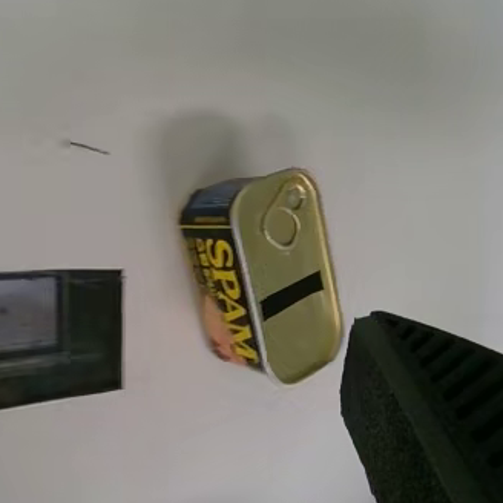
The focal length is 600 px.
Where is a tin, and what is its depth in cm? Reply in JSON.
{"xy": [255, 238], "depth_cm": 26.6}
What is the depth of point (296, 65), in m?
0.329
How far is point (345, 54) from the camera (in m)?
0.345
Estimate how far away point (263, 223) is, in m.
0.267
